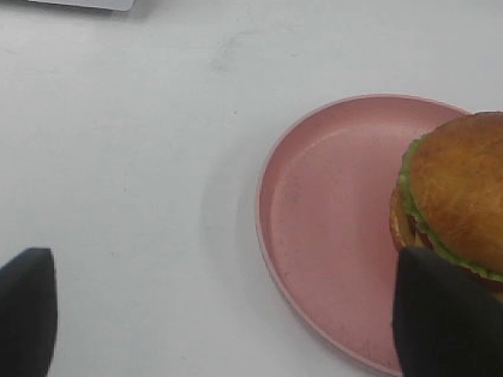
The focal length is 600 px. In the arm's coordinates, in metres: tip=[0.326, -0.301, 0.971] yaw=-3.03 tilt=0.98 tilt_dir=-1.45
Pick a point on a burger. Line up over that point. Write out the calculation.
Burger: pixel (497, 198)
Going straight down, the gripper lands: below the picture
Error right in the picture: about 0.138 m
Error up in the picture: about 0.104 m
Picture right, in the arm's axes = (cos(yaw), sin(yaw)) = (cos(-3.03), sin(-3.03)) = (-0.994, -0.111)
Picture up, in the arm's axes = (-sin(yaw), cos(yaw)) = (0.111, -0.994)
Move = error right * picture right + error up * picture up = 0.138 * (-0.994, -0.111) + 0.104 * (0.111, -0.994) = (-0.126, -0.119) m
Goal = tip + move = (0.326, -0.301) + (-0.126, -0.119) = (0.200, -0.420) m
Distance to move = sqrt((-0.126)^2 + (-0.119)^2) = 0.173 m
Already lined up (within 0.02 m)? 0.173 >= 0.02, so no
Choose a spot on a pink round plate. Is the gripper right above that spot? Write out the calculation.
Pink round plate: pixel (323, 216)
Going straight down, the gripper lands: below the picture
Error right in the picture: about 0.066 m
Error up in the picture: about 0.141 m
Picture right, in the arm's axes = (cos(yaw), sin(yaw)) = (cos(-3.03), sin(-3.03)) = (-0.994, -0.111)
Picture up, in the arm's axes = (-sin(yaw), cos(yaw)) = (0.111, -0.994)
Move = error right * picture right + error up * picture up = 0.066 * (-0.994, -0.111) + 0.141 * (0.111, -0.994) = (-0.050, -0.147) m
Goal = tip + move = (0.326, -0.301) + (-0.050, -0.147) = (0.276, -0.448) m
Distance to move = sqrt((-0.050)^2 + (-0.147)^2) = 0.155 m
Lined up (within 0.02 m)? 0.155 >= 0.02, so no
